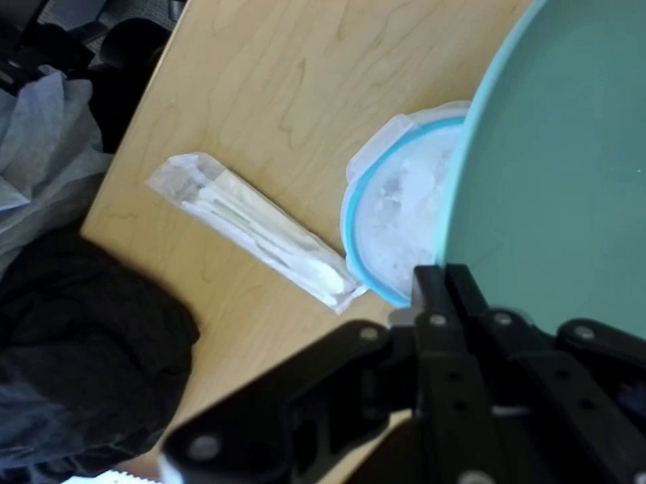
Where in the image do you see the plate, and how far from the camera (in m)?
(595, 169), 0.182 m

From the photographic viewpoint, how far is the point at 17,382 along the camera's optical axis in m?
0.386

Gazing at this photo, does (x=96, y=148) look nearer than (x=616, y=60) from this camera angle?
No

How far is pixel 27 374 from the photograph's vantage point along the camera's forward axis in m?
0.387

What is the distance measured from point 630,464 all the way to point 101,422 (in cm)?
41.8

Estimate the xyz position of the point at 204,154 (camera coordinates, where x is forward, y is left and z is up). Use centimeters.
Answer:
(39.0, 9.2, 6.8)

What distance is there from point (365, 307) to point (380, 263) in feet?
0.405

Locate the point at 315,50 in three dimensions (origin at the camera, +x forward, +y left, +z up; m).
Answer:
(0.361, 0.005, 0.140)

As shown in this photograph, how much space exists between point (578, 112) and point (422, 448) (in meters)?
0.141

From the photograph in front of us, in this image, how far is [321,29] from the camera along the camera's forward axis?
0.354m

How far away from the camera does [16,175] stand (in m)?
0.320

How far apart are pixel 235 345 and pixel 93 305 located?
0.457 feet

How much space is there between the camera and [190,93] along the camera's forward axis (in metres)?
0.368

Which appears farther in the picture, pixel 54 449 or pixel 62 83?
pixel 54 449

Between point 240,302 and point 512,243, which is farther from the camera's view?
point 240,302

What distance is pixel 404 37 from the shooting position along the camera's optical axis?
14.24 inches

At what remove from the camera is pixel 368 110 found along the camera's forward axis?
1.271 feet

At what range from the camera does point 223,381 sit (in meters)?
0.520
